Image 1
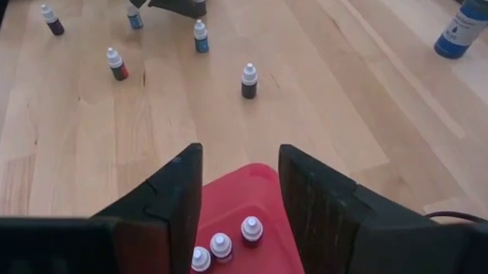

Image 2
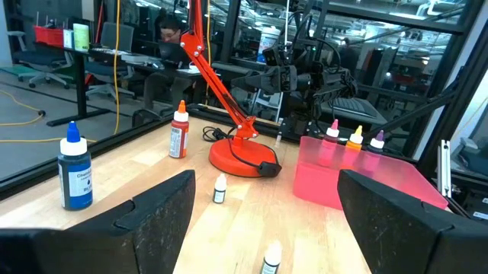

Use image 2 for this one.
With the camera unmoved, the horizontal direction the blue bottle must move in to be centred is right.
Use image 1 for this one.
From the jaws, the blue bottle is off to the right as seen in the photo.
